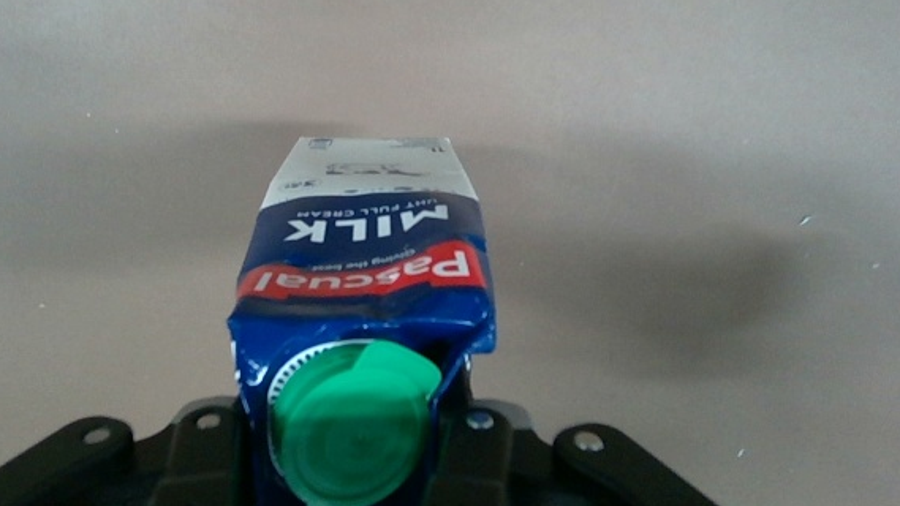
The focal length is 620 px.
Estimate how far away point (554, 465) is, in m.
0.111
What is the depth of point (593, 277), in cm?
42.1
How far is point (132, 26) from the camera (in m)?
0.370
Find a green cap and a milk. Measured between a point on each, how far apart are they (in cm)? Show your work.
Green cap: at (351, 426), depth ~ 11.5 cm
Milk: at (366, 252), depth ~ 14.7 cm
Offset in the image plane ~ 2.8 cm
Depth offset = 14.7 - 11.5 = 3.2 cm
Total distance = sqrt(offset in the image plane**2 + depth offset**2) = sqrt(2.8**2 + 3.2**2) = 4.3 cm
